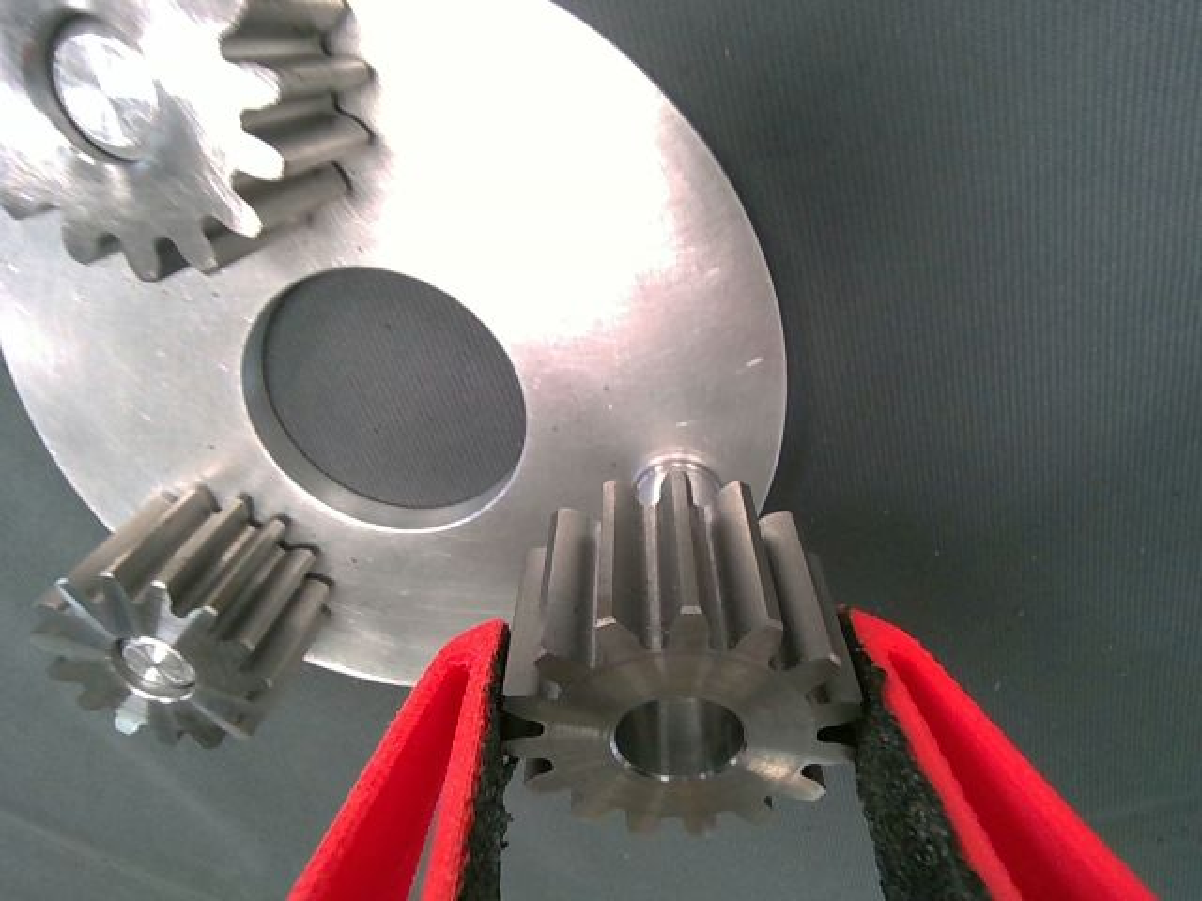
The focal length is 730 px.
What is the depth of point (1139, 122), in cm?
9.9
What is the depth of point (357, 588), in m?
0.143
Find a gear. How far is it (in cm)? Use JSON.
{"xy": [184, 620], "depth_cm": 11.6}
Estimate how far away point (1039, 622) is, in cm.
14.3
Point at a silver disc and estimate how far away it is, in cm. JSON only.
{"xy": [532, 179], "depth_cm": 10.2}
